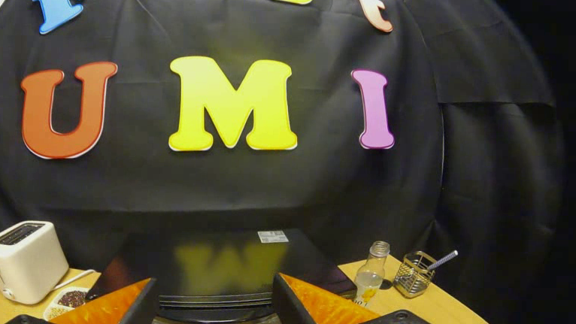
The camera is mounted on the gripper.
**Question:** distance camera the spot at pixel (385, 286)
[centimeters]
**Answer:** About 48.6 cm

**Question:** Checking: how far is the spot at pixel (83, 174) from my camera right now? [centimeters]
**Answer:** About 40.5 cm

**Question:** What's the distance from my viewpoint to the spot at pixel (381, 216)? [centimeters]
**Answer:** About 72.5 cm

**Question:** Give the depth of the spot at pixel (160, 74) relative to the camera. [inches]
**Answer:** About 19.3 in

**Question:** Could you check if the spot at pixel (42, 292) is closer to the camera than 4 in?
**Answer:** Nope

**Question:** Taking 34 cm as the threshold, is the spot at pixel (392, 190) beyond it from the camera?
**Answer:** Yep

